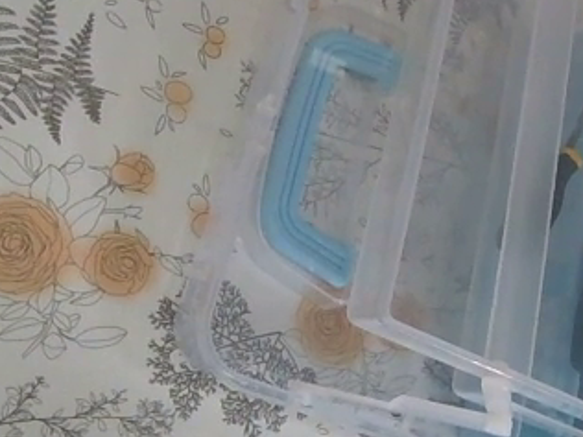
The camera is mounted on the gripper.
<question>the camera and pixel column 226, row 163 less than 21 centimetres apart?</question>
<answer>No</answer>
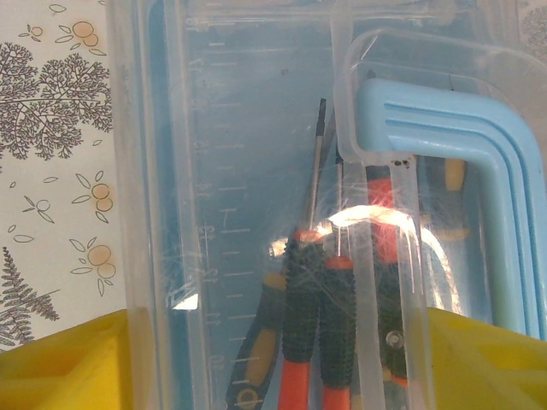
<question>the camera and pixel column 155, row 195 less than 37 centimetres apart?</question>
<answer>Yes</answer>
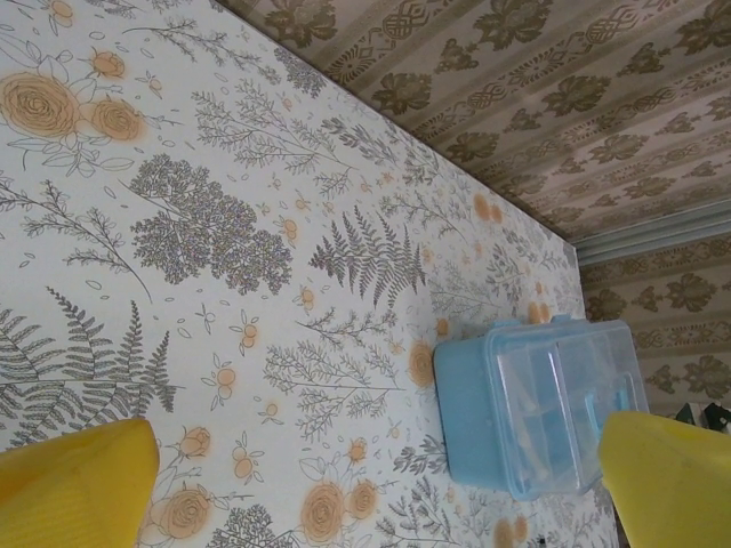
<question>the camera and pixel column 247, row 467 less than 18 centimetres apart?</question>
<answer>No</answer>
